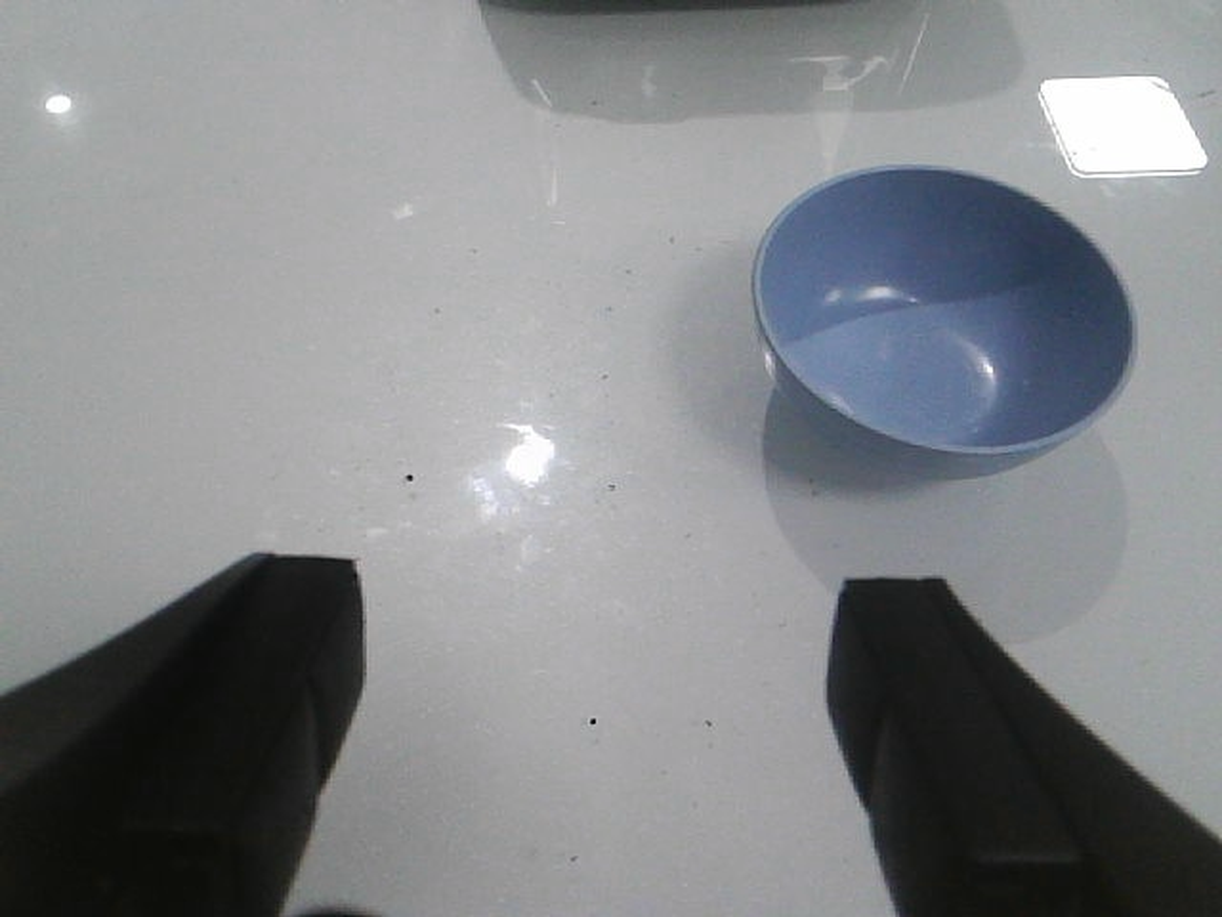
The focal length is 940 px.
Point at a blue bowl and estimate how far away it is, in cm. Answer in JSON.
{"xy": [948, 325], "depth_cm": 39.4}
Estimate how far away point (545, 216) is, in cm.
43.4
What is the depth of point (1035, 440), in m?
0.33
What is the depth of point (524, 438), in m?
0.37
